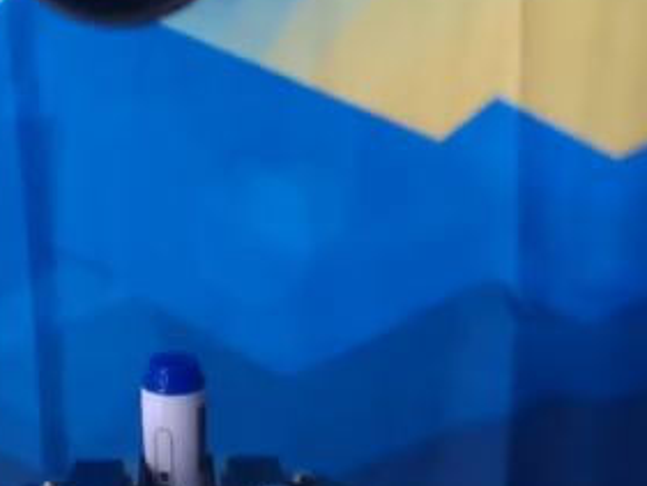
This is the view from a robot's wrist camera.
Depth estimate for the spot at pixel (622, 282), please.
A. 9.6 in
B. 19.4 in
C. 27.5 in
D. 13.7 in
B
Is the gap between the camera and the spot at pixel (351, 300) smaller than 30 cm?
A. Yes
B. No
B
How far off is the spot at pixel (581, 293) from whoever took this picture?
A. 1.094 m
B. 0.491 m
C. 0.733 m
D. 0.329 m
B
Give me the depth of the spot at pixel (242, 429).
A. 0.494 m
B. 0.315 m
A
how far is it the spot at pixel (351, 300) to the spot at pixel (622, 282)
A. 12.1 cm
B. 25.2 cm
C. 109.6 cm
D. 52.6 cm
A
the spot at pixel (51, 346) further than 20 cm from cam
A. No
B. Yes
B
